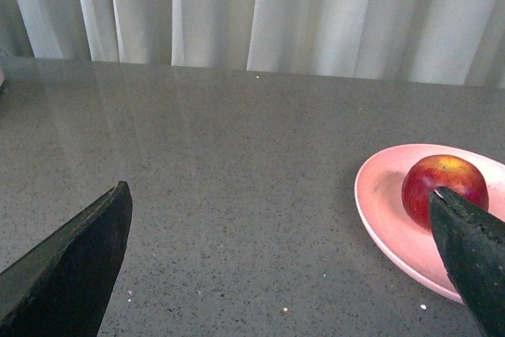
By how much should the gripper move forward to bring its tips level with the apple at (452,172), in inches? Looks like 8.4 in.
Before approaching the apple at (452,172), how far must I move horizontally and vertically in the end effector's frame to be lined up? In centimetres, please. Shift 20.0 cm right and 15.9 cm down.
